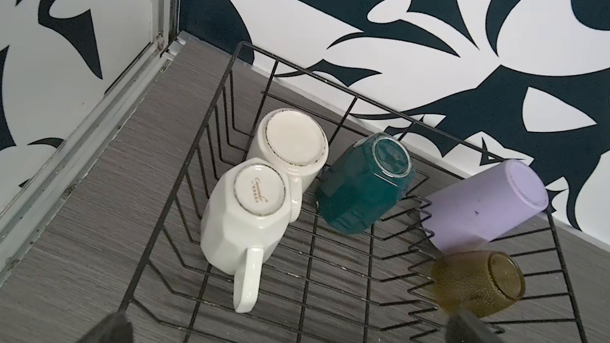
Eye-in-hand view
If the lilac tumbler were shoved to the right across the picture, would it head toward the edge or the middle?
The edge
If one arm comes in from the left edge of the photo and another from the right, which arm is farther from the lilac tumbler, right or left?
Left
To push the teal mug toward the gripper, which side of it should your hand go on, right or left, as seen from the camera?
Right
